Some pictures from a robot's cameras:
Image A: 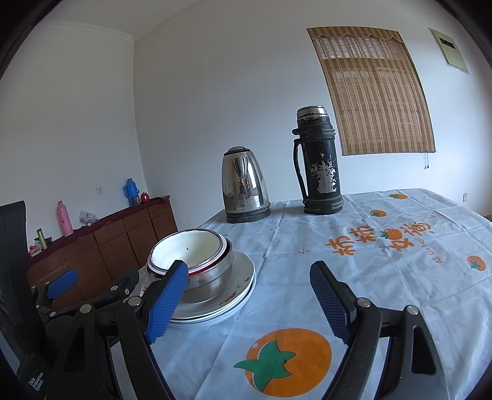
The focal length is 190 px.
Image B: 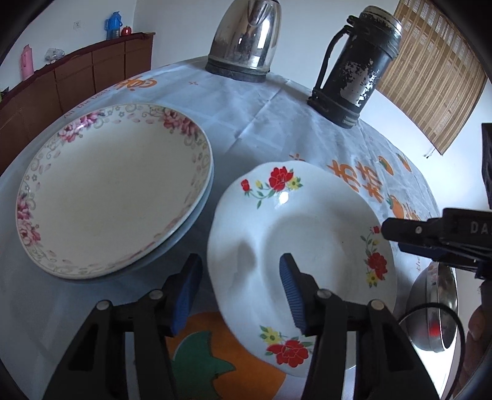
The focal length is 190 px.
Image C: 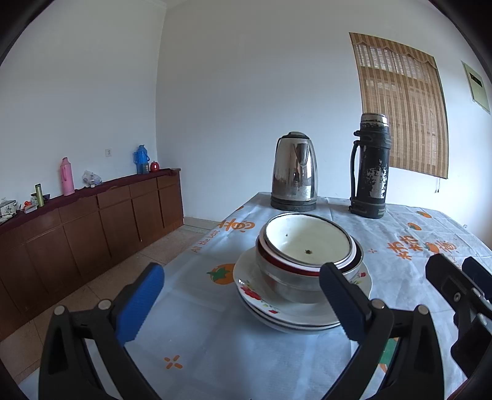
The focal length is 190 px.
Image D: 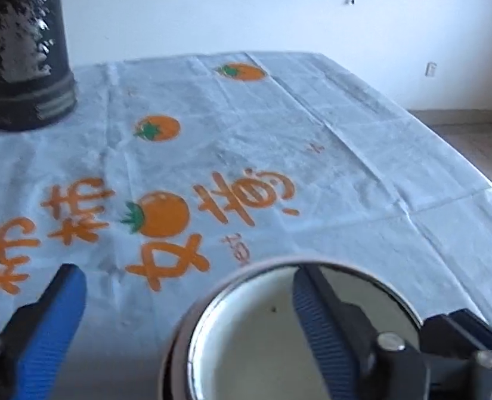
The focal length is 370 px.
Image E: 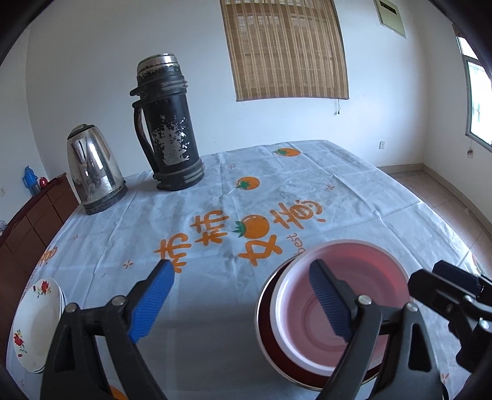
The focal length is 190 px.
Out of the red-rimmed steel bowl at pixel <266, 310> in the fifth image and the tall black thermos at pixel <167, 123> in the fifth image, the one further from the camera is the tall black thermos.
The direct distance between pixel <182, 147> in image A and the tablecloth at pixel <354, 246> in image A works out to 2.24 meters.
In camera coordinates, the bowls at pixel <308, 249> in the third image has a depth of 0.25 meters.
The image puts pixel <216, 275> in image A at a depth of 0.22 meters.
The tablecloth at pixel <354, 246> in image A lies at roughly 0.33 meters from the camera.
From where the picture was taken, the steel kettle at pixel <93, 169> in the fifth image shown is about 0.38 meters away.
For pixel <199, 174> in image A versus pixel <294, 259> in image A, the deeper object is pixel <199, 174> in image A.
